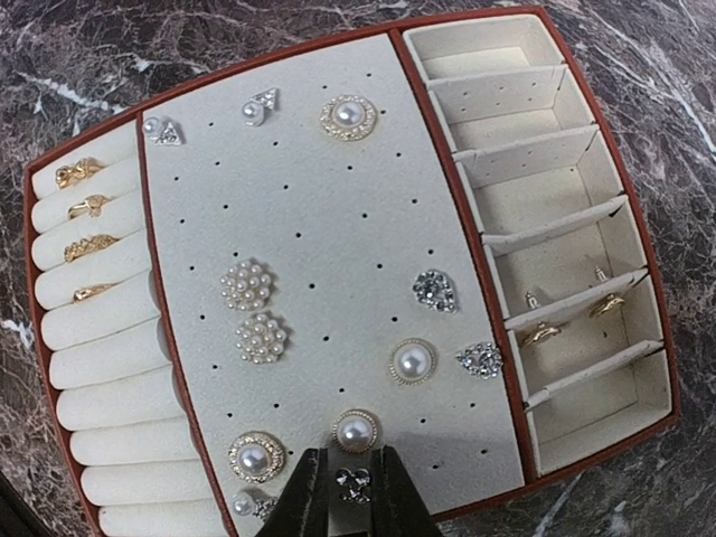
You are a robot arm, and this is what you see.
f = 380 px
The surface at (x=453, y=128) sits 4.9 in from the camera.
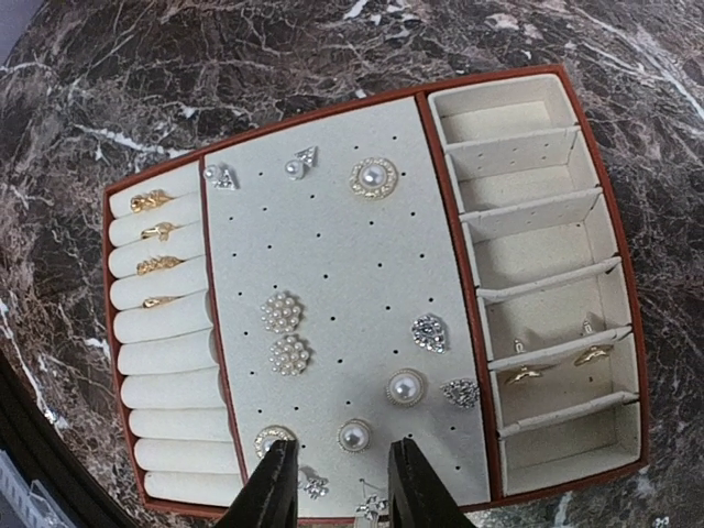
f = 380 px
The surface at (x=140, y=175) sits 6.0 in from the camera.
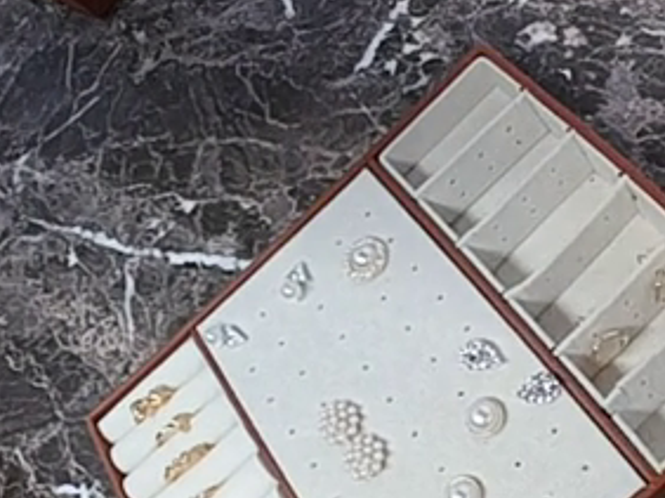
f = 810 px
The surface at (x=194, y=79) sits 15.2 in from the camera.
